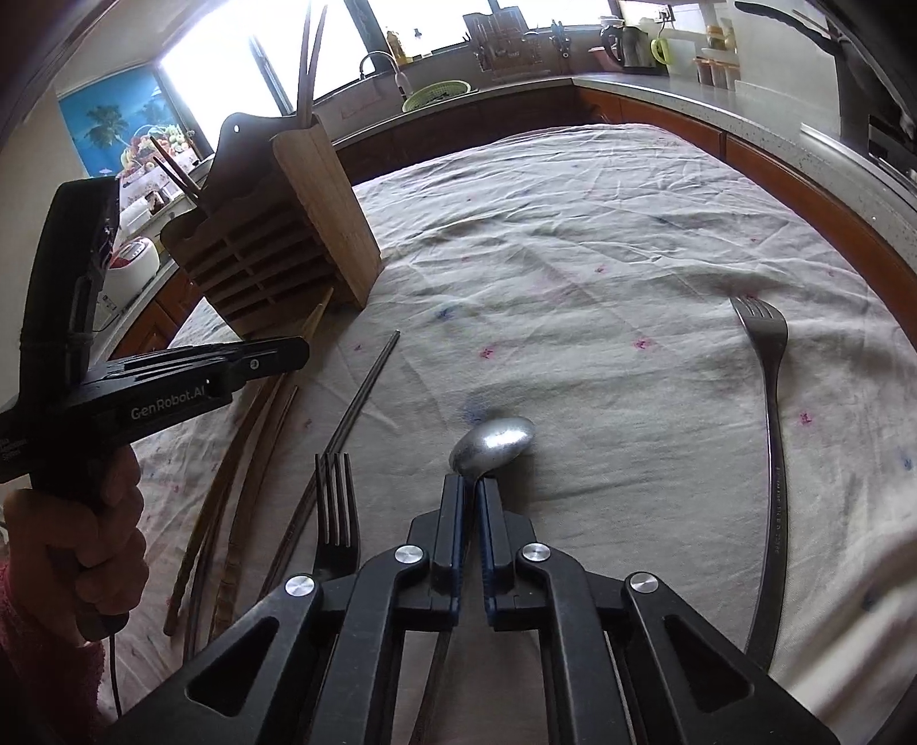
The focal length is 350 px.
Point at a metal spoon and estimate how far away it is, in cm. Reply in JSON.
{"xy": [488, 446], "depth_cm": 12.9}
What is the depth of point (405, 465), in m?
0.149
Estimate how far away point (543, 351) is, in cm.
16.5
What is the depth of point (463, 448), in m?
0.135
